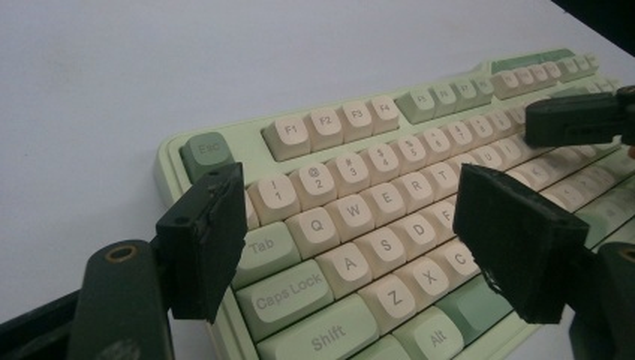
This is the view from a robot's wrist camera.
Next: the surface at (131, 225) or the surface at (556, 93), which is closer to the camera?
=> the surface at (131, 225)
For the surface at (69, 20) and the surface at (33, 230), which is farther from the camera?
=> the surface at (69, 20)
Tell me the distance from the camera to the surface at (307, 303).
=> 113 mm
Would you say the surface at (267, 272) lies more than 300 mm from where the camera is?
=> no
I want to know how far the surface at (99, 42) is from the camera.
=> 209 mm
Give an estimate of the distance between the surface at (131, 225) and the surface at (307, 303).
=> 90 mm
